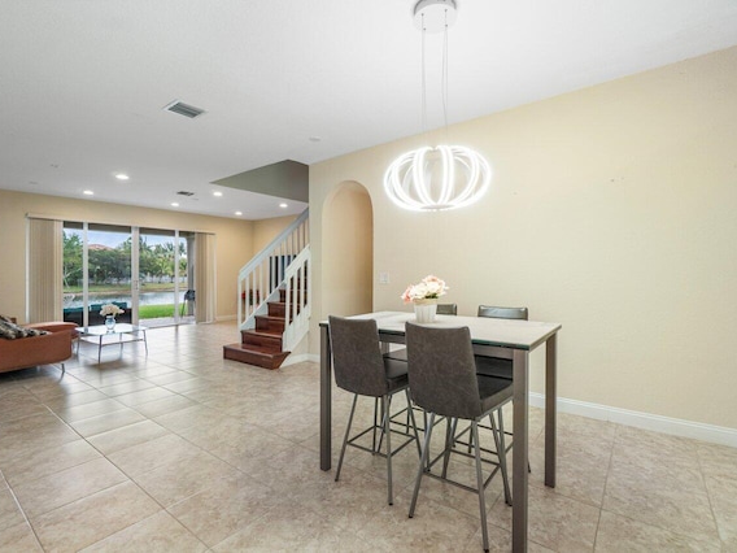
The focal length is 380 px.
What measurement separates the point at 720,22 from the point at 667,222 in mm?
1275

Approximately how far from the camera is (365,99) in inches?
132

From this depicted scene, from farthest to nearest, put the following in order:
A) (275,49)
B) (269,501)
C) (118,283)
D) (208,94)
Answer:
(118,283) → (208,94) → (275,49) → (269,501)

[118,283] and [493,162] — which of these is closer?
[493,162]

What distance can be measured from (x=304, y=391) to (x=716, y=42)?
172 inches

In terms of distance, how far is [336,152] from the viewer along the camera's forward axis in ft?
15.8

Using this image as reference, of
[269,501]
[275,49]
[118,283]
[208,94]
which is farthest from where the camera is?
[118,283]

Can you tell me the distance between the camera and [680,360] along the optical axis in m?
2.79

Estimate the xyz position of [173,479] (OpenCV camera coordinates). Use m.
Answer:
(-1.16, 1.21, 2.28)

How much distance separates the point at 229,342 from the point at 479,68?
5937 mm

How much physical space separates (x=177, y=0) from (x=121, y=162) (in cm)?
380

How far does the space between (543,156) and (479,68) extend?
1025 millimetres

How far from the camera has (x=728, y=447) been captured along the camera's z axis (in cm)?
259

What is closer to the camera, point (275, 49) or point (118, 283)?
point (275, 49)

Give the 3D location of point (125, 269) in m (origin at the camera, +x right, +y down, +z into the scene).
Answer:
(-5.36, -0.16, 8.46)

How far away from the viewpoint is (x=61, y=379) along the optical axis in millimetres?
4380

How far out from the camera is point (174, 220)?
9.11 meters

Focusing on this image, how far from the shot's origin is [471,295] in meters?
3.80

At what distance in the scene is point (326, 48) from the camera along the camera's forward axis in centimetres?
259

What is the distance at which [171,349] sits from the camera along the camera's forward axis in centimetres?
617

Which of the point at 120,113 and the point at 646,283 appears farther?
the point at 120,113

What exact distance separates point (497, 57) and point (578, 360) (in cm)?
250

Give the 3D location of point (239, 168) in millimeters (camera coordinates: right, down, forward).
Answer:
(-1861, -1566, 5507)
